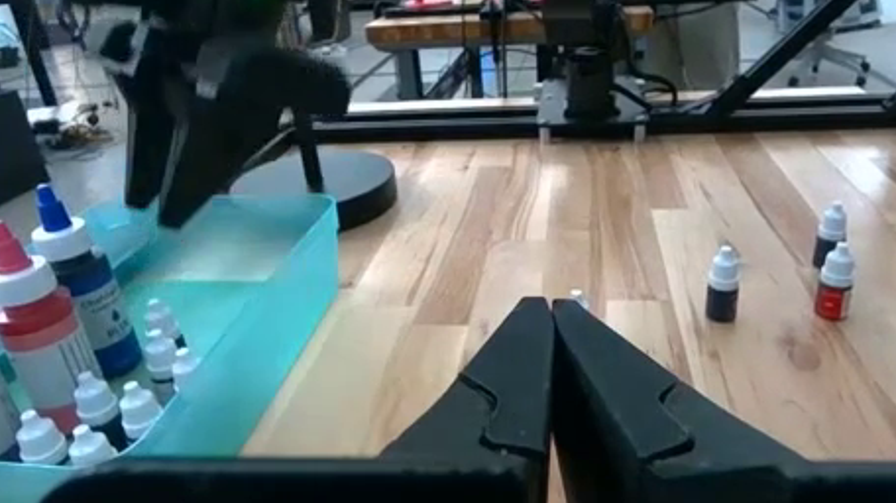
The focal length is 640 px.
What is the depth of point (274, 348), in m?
0.357
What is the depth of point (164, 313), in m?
0.347
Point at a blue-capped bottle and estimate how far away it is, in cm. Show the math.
Pixel: (77, 258)
Edges: (37, 189), (134, 369)
Size in the image = sqrt((134 - 37)^2 + (369 - 189)^2) = 204 px
Physical size: about 11.6 cm
Depth = focal length * physical size / size in the image = 640 * 11.6 / 204 = 36.4 cm
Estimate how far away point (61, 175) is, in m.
3.072
